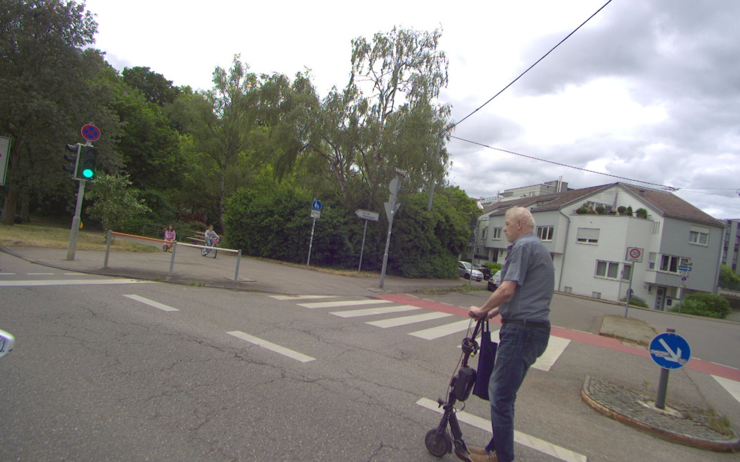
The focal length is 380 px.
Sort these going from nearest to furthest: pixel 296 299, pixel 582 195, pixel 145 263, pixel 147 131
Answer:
pixel 296 299, pixel 145 263, pixel 147 131, pixel 582 195

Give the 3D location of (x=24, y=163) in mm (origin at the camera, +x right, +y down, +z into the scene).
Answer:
(-17974, -3906, 19690)

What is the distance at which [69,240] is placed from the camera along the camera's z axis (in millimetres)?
14960

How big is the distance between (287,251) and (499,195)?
58.9 meters

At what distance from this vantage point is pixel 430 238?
73.7 ft

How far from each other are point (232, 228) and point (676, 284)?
35.3 metres

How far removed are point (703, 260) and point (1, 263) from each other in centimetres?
4371

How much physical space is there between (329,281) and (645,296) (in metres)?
31.5

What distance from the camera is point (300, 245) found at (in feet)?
60.7

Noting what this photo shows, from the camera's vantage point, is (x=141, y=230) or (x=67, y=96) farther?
(x=141, y=230)

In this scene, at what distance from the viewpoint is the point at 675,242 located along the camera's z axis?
3179 centimetres

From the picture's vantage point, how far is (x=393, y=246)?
20.1 meters

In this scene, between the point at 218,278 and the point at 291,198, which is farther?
the point at 291,198

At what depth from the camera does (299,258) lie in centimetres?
1902

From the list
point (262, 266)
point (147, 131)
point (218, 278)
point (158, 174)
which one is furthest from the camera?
point (158, 174)

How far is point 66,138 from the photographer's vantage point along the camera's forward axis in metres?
16.5

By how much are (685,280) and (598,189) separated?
1316cm

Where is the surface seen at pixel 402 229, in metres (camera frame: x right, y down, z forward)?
(1.62, -0.61, 19.94)

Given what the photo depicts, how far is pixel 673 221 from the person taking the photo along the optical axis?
31.8 meters

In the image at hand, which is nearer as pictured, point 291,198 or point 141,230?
point 291,198

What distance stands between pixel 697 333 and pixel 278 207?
20081 mm

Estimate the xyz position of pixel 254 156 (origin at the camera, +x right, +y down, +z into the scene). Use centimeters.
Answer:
(-1015, -705, 3297)

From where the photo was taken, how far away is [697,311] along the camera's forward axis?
28.3 m
